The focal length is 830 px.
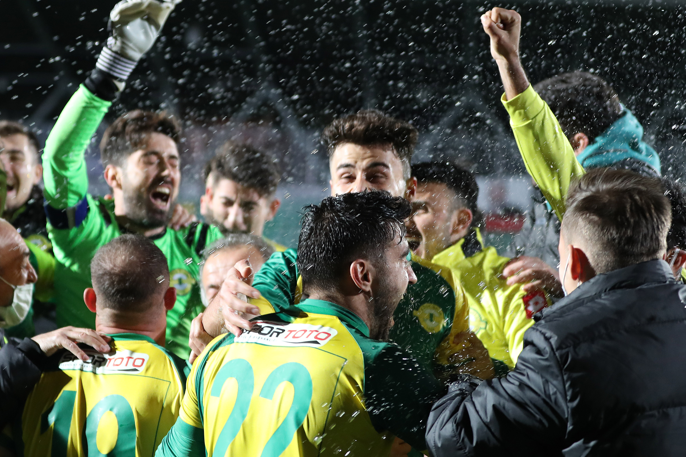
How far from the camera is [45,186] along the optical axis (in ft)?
13.6

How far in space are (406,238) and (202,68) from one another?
2012cm

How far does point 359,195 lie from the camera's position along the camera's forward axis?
7.83 feet

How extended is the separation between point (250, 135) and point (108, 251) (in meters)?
16.3

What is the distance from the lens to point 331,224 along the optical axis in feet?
7.50

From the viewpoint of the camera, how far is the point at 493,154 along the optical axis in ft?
50.2

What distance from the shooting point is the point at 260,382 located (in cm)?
212

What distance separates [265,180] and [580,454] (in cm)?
318

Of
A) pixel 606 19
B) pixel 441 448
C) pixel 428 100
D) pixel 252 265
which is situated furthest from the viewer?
pixel 428 100

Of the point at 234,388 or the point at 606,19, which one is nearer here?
the point at 234,388

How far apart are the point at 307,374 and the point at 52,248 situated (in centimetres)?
280

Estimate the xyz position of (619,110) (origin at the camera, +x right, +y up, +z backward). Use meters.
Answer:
(1.25, 0.53, -3.71)

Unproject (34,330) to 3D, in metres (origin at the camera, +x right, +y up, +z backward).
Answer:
(-1.67, -0.56, -4.54)

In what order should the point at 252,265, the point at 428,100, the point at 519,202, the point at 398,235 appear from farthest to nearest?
the point at 428,100 > the point at 519,202 > the point at 252,265 > the point at 398,235

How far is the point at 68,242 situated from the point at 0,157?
0.87 m

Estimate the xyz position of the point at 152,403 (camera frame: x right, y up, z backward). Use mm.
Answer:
(-600, -551, -2617)

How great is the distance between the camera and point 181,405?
2.37 m

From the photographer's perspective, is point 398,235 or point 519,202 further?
point 519,202

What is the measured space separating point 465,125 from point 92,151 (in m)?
8.04

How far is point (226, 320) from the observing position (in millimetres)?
2403

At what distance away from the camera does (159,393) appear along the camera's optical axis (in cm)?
264

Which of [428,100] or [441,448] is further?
[428,100]

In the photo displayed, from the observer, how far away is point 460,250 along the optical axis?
11.6 feet
